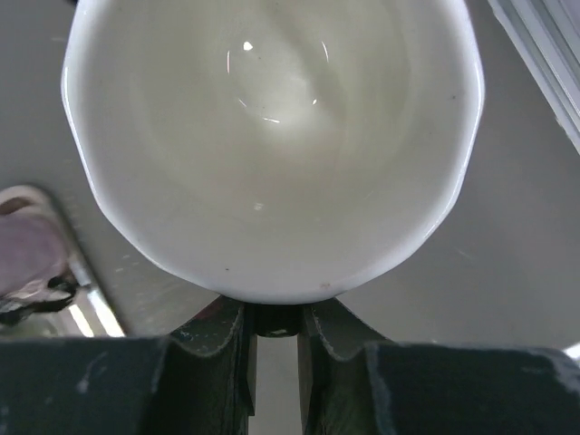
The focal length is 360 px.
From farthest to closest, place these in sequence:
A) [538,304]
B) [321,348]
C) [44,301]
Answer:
[44,301]
[538,304]
[321,348]

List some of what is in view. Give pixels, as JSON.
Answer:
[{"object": "grey mug", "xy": [273, 136]}]

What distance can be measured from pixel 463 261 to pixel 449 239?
0.023 m

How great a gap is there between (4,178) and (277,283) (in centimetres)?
37.9

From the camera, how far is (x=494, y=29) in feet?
0.918

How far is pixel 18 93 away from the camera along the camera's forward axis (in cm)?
33.1

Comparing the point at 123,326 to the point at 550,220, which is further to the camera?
the point at 123,326

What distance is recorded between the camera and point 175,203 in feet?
0.341

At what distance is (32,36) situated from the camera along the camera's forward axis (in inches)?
12.69

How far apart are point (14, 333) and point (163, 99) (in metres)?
0.389

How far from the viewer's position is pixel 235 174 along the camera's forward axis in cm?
12.6

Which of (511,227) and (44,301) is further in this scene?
(44,301)

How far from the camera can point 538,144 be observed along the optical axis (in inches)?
11.33

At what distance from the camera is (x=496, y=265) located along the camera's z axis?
0.305 m

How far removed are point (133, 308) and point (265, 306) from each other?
0.933 ft

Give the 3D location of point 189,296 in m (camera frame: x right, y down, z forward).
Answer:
(-0.096, 0.073, 0.340)

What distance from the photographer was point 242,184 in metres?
0.124

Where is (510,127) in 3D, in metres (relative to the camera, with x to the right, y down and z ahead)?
(0.181, -0.077, 0.288)
